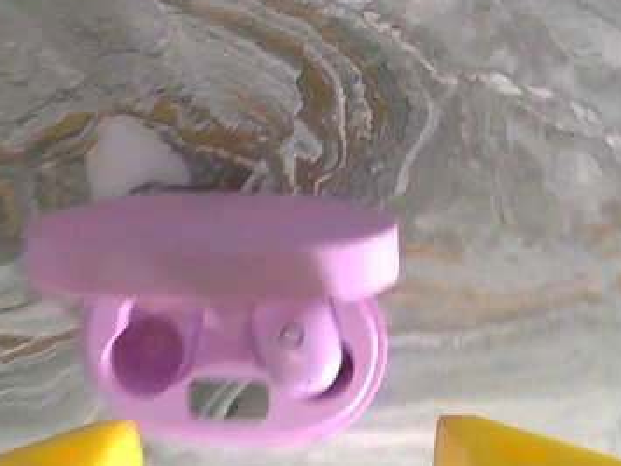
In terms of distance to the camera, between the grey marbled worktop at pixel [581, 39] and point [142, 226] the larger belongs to the grey marbled worktop at pixel [581, 39].
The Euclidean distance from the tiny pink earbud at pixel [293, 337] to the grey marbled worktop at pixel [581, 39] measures 81 mm.
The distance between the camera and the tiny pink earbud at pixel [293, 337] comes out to 127 mm.
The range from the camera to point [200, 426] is 134 mm.
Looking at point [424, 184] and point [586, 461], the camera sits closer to point [586, 461].
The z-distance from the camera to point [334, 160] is 142 mm.
